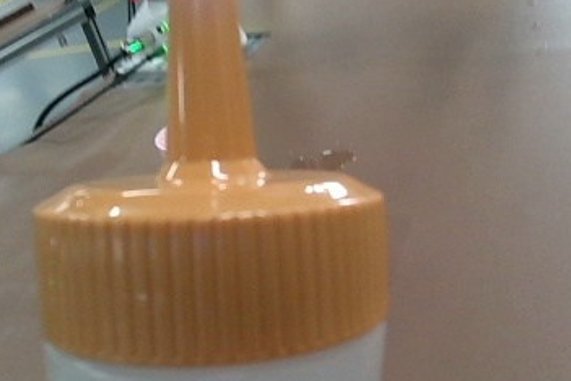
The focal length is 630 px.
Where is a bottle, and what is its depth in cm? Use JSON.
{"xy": [212, 290], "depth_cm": 9.5}
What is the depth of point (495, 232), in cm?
51.2
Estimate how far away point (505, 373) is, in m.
0.394
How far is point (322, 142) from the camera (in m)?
0.712
